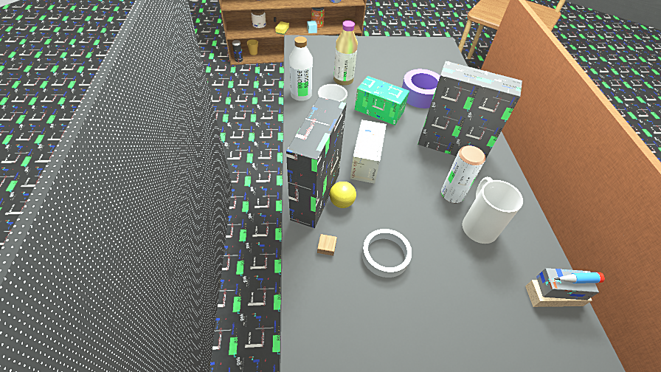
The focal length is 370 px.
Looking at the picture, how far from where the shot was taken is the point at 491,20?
2067mm

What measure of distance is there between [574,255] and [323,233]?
666 millimetres

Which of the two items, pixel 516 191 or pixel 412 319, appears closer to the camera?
pixel 412 319

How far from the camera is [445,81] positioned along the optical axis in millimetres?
788

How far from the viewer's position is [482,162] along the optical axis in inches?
28.76

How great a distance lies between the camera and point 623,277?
0.807 m

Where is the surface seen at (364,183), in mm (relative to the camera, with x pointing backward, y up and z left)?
(-853, 6, -78)

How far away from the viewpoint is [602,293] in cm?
86.3

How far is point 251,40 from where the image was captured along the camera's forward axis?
2.505m

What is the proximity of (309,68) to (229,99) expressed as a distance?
1409 millimetres

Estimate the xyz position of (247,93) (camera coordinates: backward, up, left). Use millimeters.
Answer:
(-2280, 566, 507)

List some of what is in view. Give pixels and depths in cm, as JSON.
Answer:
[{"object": "block", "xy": [327, 244], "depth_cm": 72.7}, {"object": "ball", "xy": [342, 194], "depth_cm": 76.5}, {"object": "box", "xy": [381, 100], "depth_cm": 94.7}]

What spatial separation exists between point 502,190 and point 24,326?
0.778 meters

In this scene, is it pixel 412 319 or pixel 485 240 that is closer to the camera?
pixel 412 319

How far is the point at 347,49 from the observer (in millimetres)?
989

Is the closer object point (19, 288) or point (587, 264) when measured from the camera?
point (19, 288)

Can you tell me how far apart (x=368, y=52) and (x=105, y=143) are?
2.740ft

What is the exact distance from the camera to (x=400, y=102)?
930 millimetres
